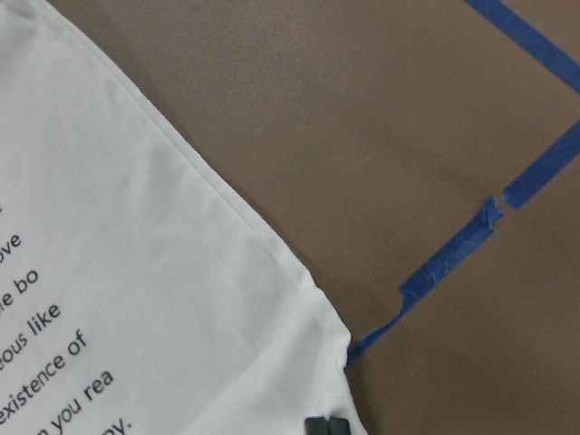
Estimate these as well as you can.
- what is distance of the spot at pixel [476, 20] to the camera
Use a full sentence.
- In this image, the depth of the spot at pixel [476, 20] is roughly 19.1cm.
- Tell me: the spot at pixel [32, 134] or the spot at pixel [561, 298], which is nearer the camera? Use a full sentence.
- Of the spot at pixel [32, 134] and the spot at pixel [561, 298], the lower depth value goes to the spot at pixel [561, 298].
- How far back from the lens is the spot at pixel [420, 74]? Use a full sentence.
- From the lens, the spot at pixel [420, 74] is about 19.3cm away.
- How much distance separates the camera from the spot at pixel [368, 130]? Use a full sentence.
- The spot at pixel [368, 130] has a depth from the camera of 19.4cm.
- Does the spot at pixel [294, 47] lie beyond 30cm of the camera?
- No
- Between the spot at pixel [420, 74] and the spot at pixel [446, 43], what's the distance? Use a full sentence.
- The vector from the spot at pixel [420, 74] to the spot at pixel [446, 43] has a length of 1.8cm.
